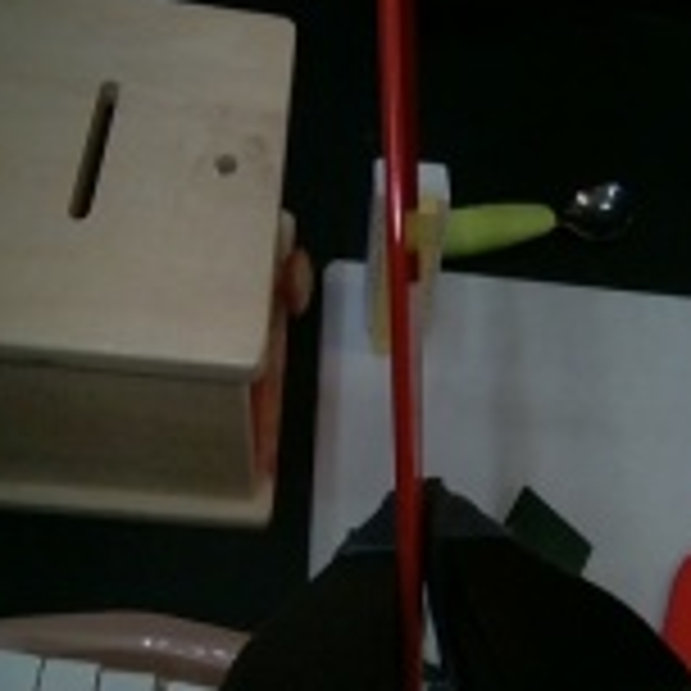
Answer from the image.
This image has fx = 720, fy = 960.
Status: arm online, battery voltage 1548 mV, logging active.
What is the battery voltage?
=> 1548 mV
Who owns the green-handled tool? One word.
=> Unknown
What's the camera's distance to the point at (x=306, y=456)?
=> About 36.3cm
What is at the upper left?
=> A wooden box with a slot
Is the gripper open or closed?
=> The gripper looks closed.
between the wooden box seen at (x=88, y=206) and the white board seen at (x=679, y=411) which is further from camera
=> The white board
